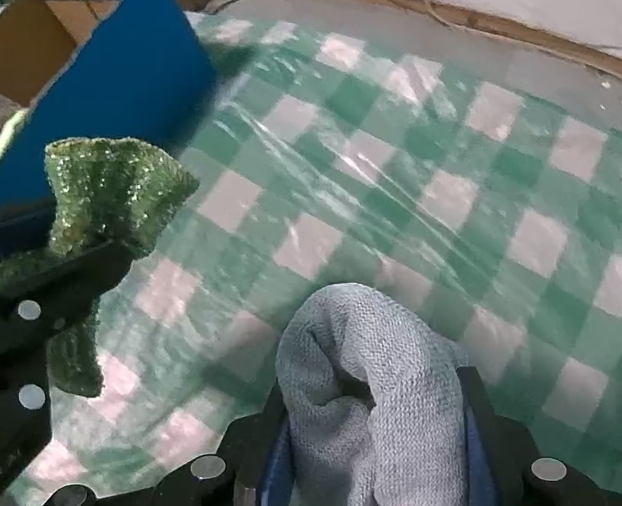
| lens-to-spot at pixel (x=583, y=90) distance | 69 centimeters |
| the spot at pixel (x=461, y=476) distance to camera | 8 centimeters |
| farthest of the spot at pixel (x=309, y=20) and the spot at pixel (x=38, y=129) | the spot at pixel (x=309, y=20) |
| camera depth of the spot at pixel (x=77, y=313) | 13 centimeters |
